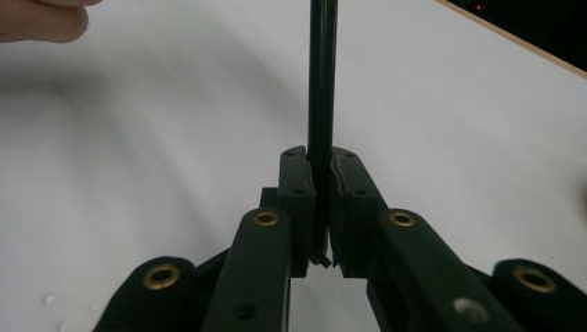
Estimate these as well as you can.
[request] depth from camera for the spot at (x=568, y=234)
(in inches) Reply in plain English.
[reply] The distance from the camera to the spot at (x=568, y=234) is 6.1 in.
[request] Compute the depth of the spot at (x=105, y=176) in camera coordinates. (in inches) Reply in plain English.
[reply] The spot at (x=105, y=176) sits 5.2 in from the camera.
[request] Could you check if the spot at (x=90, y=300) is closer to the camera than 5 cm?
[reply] No.
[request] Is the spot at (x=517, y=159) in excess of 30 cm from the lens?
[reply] No.
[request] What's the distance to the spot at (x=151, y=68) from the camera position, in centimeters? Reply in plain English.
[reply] From the viewpoint of this photo, the spot at (x=151, y=68) is 18.7 cm away.
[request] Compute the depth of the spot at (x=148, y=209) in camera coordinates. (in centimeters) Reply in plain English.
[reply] The estimated depth of the spot at (x=148, y=209) from the camera is 12.5 cm.
